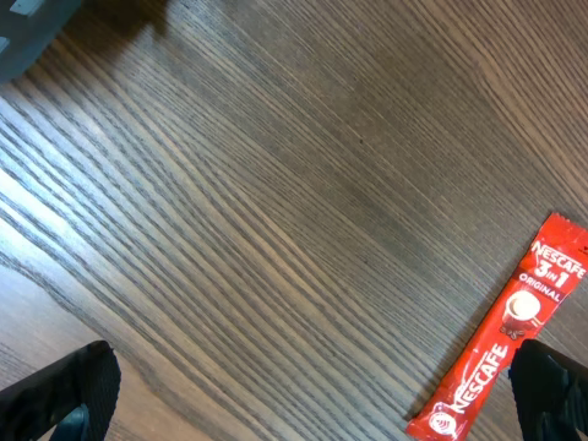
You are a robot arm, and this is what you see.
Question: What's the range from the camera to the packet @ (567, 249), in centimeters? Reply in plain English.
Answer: I'd estimate 21.6 cm.

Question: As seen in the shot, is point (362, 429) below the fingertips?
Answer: Yes.

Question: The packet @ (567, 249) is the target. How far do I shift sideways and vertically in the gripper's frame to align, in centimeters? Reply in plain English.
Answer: Shift 13.7 cm right and 3.6 cm down.

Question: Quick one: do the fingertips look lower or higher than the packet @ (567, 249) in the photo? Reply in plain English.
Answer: In the photo, the fingertips appear lower than the packet @ (567, 249).

